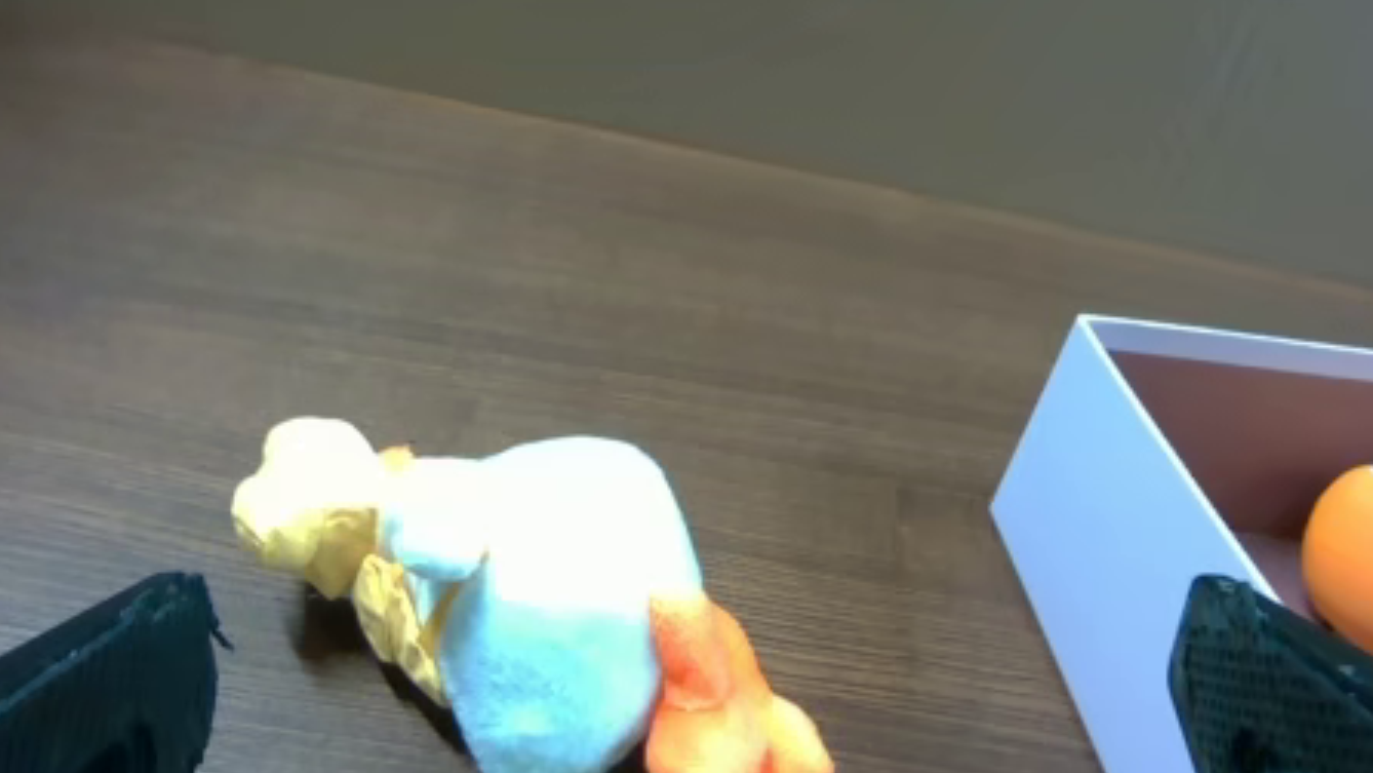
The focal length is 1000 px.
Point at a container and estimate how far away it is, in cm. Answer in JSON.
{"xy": [1115, 580], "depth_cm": 29.7}
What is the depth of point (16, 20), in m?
0.614
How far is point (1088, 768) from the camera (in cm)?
29.4
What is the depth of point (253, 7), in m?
0.611
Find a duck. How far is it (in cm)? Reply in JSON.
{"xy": [531, 626], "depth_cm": 23.5}
